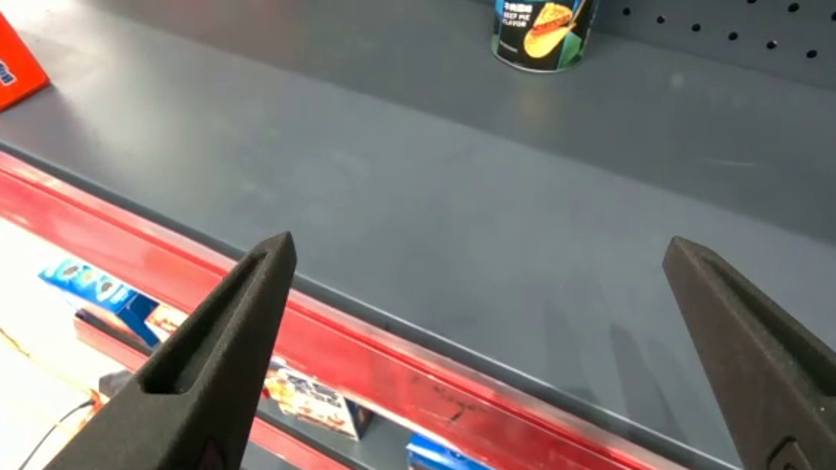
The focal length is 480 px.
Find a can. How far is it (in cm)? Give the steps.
Location: (541, 28)
Edge pixels: (494, 36), (587, 36)
Span in pixels = 587 − 494 = 93 px
Real span ≈ 6.9 cm
Distance from the camera = focal length × real span ÷ span in pixels = 480 × 6.9 ÷ 93 = 35.6 cm
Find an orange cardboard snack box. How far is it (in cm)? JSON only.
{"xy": [14, 75], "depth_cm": 29.8}
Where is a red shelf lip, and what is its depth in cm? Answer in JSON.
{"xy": [577, 463], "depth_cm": 19.7}
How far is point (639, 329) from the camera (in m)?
0.221
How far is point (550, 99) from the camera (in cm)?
33.5
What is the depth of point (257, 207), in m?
0.262
